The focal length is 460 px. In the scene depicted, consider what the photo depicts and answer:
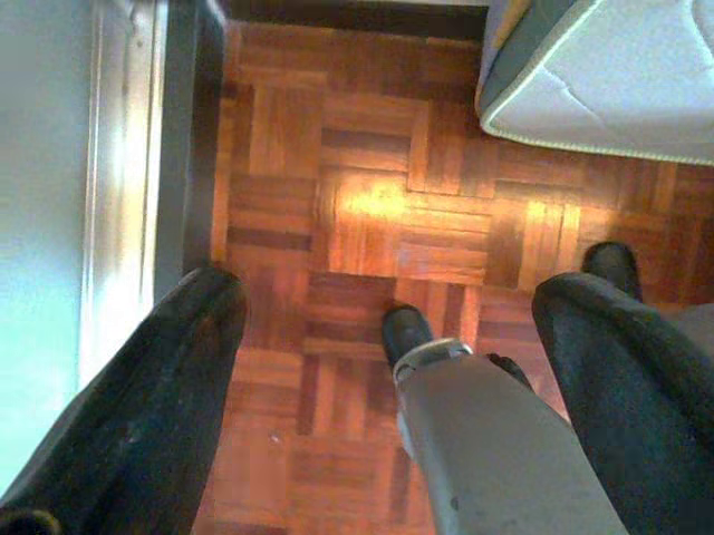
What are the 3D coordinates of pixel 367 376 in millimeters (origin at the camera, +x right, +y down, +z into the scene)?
(9, 159, 665)

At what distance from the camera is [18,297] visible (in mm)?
418

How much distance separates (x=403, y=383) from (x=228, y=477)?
1.470 feet

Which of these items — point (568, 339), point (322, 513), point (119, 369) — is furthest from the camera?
point (322, 513)

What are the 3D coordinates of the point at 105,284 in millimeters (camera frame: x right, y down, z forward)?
(-297, 19, 522)

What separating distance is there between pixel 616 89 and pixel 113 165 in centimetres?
51.3

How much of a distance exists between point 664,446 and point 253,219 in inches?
24.46

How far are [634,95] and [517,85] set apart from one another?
0.091 m

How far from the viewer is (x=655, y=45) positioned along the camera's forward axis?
0.280 metres

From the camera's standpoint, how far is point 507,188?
634mm

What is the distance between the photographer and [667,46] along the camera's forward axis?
28.0 cm

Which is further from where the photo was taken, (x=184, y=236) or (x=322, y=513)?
(x=322, y=513)

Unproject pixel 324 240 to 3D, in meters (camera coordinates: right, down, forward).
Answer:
(-0.053, -0.040, 0.649)

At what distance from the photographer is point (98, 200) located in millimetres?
512

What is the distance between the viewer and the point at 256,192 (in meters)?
0.642

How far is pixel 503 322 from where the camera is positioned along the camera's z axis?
0.656 meters

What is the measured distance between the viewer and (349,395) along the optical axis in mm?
668

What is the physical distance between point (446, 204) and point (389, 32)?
9.66 inches

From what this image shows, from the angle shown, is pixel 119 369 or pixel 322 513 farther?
pixel 322 513

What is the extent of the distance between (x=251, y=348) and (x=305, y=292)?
115 millimetres

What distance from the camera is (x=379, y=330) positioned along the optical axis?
661mm

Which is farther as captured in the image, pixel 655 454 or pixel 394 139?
pixel 394 139

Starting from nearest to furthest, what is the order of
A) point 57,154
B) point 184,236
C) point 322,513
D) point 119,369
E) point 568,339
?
point 119,369
point 568,339
point 57,154
point 184,236
point 322,513
